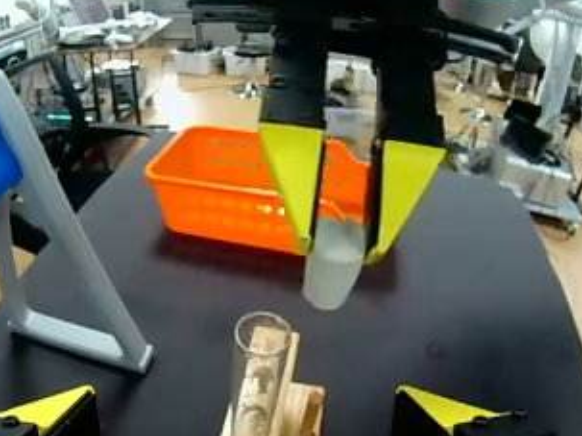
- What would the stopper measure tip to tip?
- Around 3.0 centimeters
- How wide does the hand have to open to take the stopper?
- Around 1.7 centimeters
